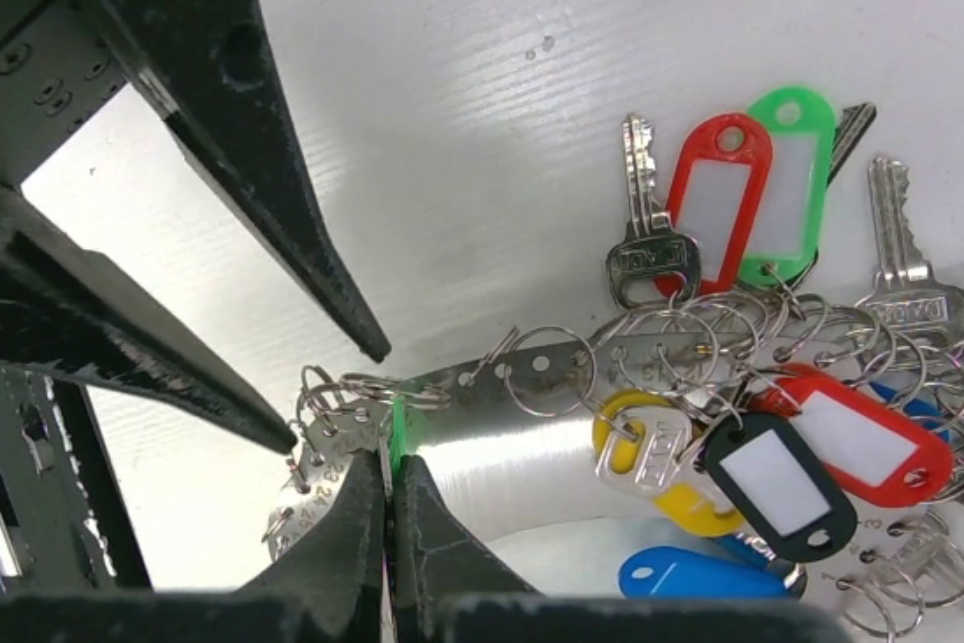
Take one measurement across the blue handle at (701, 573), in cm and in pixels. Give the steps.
Real span ≈ 4.1 cm
Opposite edges: (620, 571), (771, 575)
Apparent span = √((771 - 620)² + (575 - 571)²) = 151 px
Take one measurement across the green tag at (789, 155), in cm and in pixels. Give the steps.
Real span ≈ 4.7 cm
Opposite edges: (783, 279), (793, 86)
Apparent span = √((793 - 783)² + (279 - 86)²) = 193 px
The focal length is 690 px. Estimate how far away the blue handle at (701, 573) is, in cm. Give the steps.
Depth = focal length × real span / apparent span = 690 × 4.1 / 151 = 18.7 cm
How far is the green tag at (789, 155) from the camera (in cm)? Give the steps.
Depth = focal length × real span / apparent span = 690 × 4.7 / 193 = 16.8 cm
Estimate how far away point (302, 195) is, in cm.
11.4
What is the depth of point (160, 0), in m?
0.078
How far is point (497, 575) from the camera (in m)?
0.084
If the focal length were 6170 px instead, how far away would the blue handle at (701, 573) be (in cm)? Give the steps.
Depth = focal length × real span / apparent span = 6170 × 4.1 / 151 = 167.5 cm
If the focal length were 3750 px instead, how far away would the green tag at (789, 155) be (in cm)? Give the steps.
Depth = focal length × real span / apparent span = 3750 × 4.7 / 193 = 91.3 cm
